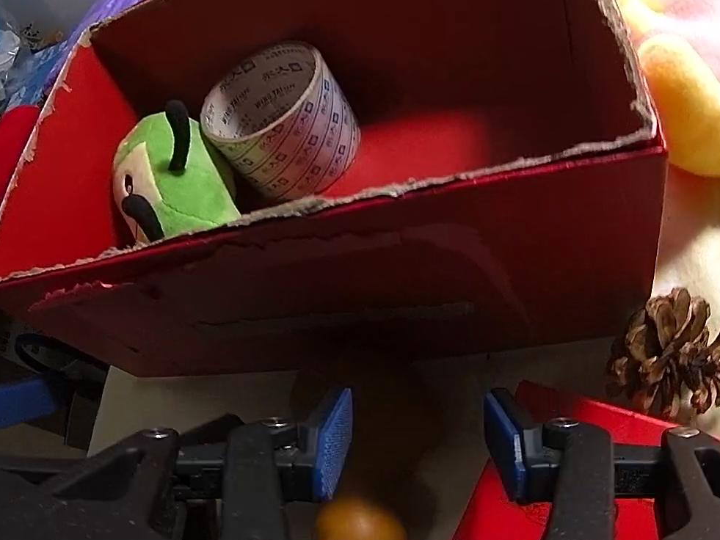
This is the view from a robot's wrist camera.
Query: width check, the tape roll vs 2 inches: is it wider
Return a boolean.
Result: True
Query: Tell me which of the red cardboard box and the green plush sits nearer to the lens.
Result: red cardboard box
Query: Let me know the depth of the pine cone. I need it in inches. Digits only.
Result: 6.8
